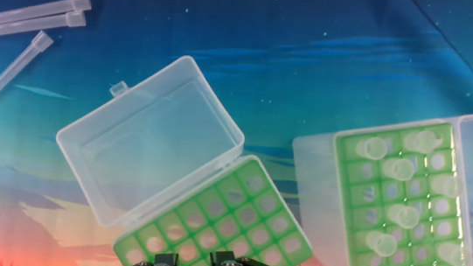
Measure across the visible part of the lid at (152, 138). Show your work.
Real span ≈ 16.7 cm
Opposite edges: (81, 184), (216, 97)
Span in pixels = sqrt((216 - 81)^2 + (184 - 97)^2) = 161 px
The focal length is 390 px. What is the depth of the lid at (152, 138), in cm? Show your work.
Depth = focal length * real span / span in pixels = 390 * 16.7 / 161 = 40.5 cm
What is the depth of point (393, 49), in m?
0.420
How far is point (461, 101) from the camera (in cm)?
42.5
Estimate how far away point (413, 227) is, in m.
0.290
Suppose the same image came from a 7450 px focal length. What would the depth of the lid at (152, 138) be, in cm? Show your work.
Depth = focal length * real span / span in pixels = 7450 * 16.7 / 161 = 772.8 cm
